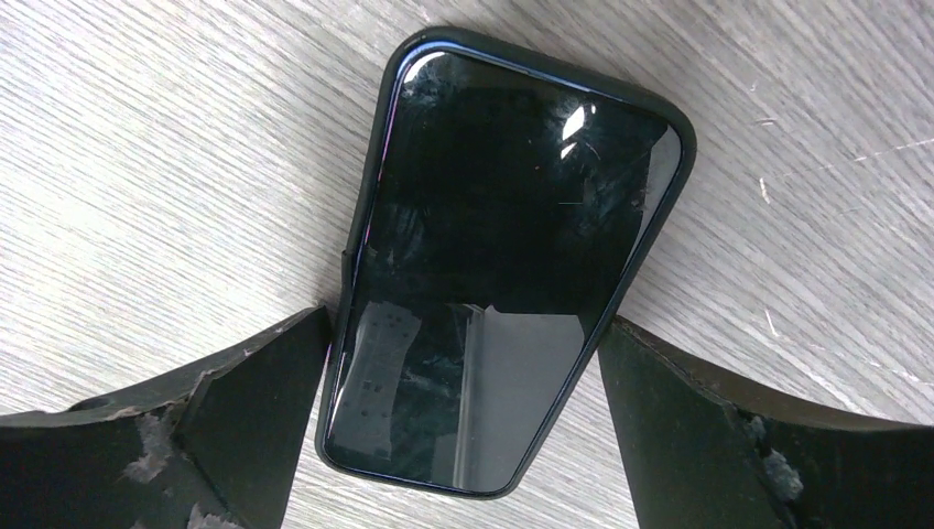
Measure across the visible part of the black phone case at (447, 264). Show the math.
True span ≈ 7.5 cm
Edge pixels: (350, 232), (611, 319)
Apparent span = sqrt((611 - 350)^2 + (319 - 232)^2) = 275 px
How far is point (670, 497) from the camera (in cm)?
9.4
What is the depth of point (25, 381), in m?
0.167
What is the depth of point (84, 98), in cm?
11.8
